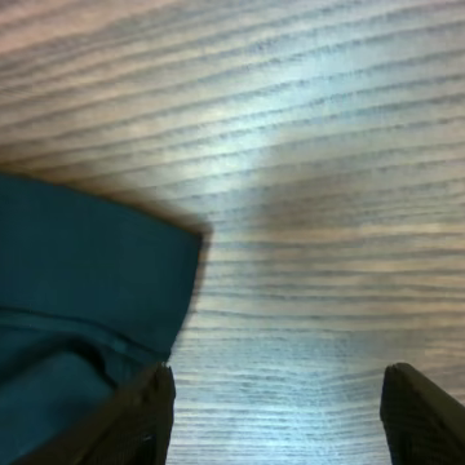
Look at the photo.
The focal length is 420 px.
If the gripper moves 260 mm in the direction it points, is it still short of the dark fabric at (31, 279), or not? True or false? false
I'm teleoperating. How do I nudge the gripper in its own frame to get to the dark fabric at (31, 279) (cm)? left 12.4 cm / down 3.8 cm / forward 10.8 cm
